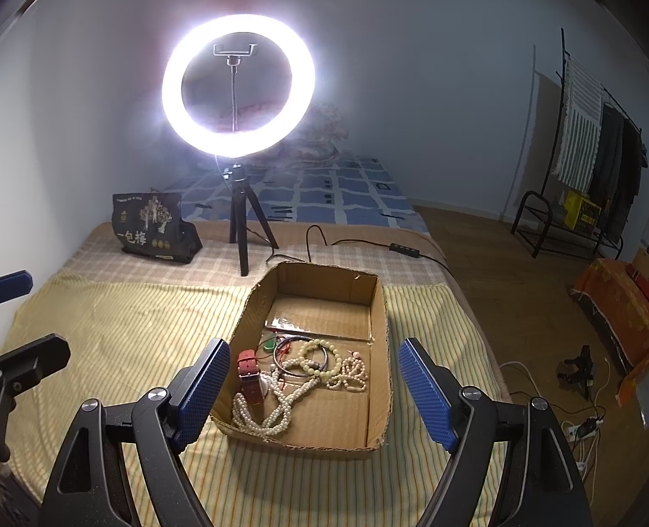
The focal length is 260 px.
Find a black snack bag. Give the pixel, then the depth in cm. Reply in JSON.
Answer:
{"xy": [152, 231], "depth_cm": 45.8}

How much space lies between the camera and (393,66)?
48.26 inches

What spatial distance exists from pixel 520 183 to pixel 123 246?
94.33 inches

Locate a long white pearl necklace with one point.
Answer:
(273,408)

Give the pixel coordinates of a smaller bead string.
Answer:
[351, 375]

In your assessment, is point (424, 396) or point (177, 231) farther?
point (177, 231)

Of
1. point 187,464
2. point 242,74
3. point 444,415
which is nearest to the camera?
point 444,415

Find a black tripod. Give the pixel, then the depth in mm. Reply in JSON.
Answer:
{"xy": [242, 231], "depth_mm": 466}

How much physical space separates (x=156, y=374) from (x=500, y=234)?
1977 mm

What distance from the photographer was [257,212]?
0.50m

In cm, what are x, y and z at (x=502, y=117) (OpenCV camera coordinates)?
(127.7, -104.5, 131.4)

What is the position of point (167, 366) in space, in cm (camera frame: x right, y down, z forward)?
(-21.4, 14.0, 28.9)

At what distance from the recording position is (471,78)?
119.4 centimetres

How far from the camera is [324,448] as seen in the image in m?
0.18

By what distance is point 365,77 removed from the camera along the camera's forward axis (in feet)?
4.22

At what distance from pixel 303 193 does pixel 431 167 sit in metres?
1.16

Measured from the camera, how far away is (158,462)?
4.1 cm

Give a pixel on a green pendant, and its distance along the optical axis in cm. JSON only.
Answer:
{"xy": [270, 343], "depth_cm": 33.6}

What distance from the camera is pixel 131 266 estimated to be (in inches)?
18.03

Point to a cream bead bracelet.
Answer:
(319,356)

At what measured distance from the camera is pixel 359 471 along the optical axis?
207 mm

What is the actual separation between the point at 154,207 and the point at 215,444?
453mm

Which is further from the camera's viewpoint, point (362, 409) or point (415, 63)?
point (415, 63)
